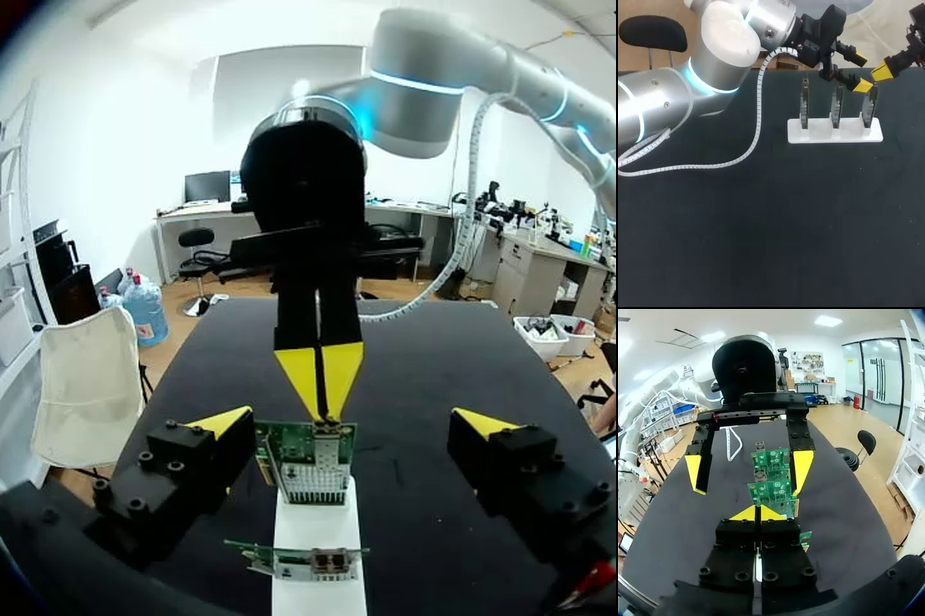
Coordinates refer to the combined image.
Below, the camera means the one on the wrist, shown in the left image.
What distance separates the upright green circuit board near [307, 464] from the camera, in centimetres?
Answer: roughly 16.6 cm
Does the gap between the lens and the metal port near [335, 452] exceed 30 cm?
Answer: no
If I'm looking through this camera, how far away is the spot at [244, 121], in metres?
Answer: roughly 2.410 m
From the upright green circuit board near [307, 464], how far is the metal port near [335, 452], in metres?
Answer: roughly 0.026 m
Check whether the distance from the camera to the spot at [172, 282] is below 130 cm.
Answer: no
